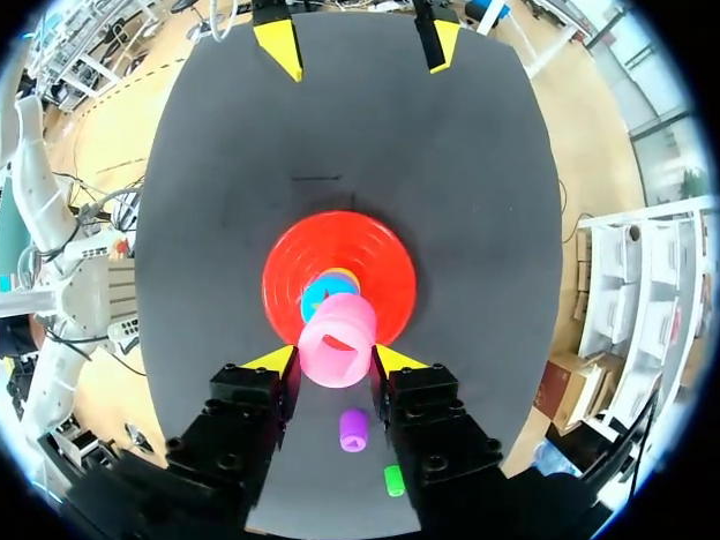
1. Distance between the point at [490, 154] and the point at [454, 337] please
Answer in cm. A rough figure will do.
Just about 25 centimetres.
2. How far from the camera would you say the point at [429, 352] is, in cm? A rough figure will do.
That's 29 centimetres.
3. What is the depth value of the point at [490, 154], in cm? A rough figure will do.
Roughly 27 centimetres from the viewpoint.
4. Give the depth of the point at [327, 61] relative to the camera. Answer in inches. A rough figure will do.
That's 10 inches.
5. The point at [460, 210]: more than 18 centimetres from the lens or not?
yes
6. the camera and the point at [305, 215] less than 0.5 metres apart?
yes
